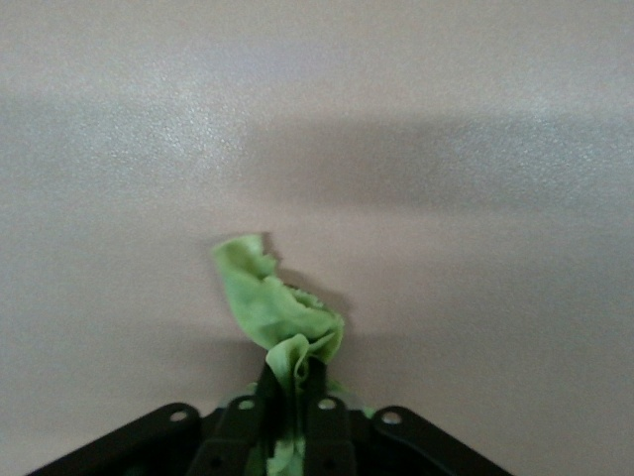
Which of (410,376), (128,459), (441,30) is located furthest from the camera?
(410,376)

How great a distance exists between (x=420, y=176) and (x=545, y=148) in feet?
0.148

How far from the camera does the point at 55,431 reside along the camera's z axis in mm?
166

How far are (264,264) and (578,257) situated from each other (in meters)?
0.119

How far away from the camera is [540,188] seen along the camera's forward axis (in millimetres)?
139

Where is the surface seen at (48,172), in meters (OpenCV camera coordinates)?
(-0.100, -0.026, 0.140)

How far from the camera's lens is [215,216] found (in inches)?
5.61

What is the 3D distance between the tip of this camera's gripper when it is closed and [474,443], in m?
0.081

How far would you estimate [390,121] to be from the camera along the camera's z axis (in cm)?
13.4

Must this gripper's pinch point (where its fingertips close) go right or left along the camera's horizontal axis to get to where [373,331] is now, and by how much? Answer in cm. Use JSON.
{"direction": "right", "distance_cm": 3.2}

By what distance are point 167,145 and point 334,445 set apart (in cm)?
11.1

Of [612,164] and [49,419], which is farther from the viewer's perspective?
[49,419]

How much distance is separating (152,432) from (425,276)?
0.342ft

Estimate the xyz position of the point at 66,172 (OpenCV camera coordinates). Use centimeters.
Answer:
(-9.3, -2.6, 13.9)

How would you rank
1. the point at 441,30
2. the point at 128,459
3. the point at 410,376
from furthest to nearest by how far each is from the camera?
the point at 410,376 → the point at 441,30 → the point at 128,459

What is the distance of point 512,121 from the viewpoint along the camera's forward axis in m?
0.133

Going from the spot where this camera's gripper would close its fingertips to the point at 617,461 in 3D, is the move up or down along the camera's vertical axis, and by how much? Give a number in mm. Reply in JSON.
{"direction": "down", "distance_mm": 33}

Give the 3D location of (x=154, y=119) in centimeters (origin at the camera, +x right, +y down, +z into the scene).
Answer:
(-5.9, -4.3, 13.5)

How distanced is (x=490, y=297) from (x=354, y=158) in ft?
0.249

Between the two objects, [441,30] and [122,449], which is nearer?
[122,449]

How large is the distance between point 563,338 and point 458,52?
0.117m

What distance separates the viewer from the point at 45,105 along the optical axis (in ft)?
0.440

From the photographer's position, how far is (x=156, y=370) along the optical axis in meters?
0.158

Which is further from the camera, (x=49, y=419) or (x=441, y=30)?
(x=49, y=419)

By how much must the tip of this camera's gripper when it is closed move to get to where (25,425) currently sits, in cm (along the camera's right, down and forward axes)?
(-11.8, 1.7, 0.1)

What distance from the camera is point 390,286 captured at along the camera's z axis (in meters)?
0.148

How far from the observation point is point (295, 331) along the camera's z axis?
0.464ft
